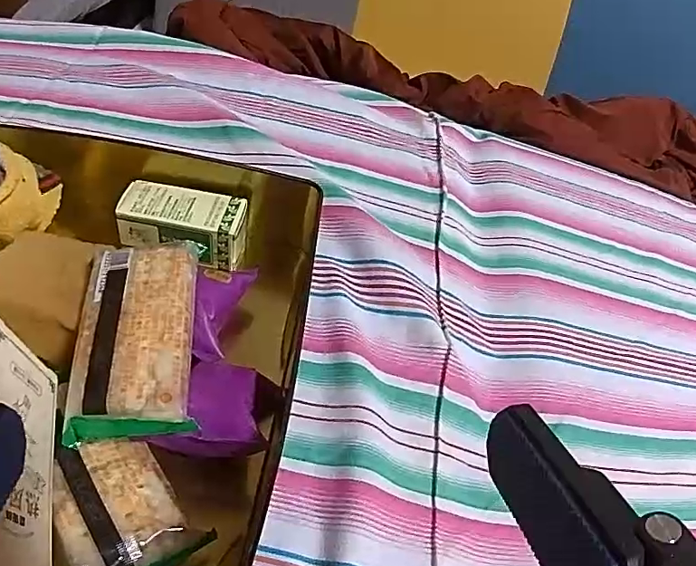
i need the depth for the point at (478, 436)
(in meters) Answer in JSON. -> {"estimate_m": 0.276}
i need the depth for the point at (327, 4)
(in meters) Answer in JSON. -> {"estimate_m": 0.901}
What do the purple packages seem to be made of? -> Shiny plastic or foil wrapping
The rust-brown cloth located at (529, 112) or the point at (25, 218), which one's closer? Answer in JSON. -> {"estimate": "point at (25, 218)"}
What's the as-the-crow-flies distance from the point at (478, 436) to the rust-brown cloth located at (529, 112)? (in meters) Answer in JSON. -> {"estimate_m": 0.356}
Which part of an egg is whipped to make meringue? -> The egg white
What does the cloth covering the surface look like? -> It is a white cloth with pink, green, blue and dark red stripes.
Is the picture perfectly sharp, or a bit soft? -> It is a bit soft, with fine details and small print slightly blurred.
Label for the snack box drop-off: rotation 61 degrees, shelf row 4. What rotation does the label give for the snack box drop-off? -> The label gives a rotation of 61 degrees.
